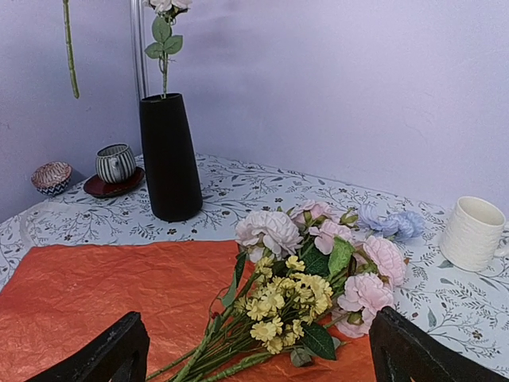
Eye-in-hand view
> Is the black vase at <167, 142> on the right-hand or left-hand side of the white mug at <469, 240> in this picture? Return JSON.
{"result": "left"}
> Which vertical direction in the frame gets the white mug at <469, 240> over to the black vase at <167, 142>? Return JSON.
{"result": "up"}
